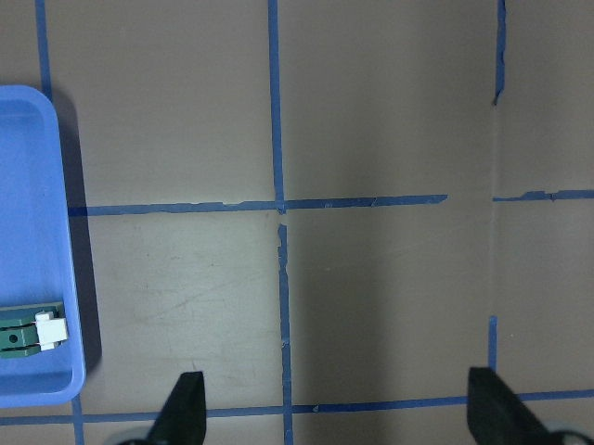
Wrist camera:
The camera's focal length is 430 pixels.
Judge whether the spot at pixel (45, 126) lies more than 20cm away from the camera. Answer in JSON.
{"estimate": true}
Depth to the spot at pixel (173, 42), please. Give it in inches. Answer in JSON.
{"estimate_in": 17.8}
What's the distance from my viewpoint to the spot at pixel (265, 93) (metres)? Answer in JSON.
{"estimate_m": 0.460}
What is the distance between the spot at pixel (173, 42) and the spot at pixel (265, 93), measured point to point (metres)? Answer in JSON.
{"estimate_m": 0.110}
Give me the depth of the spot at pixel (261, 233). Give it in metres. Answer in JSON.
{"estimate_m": 0.477}
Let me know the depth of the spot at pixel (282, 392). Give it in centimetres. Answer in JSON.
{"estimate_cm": 49.8}
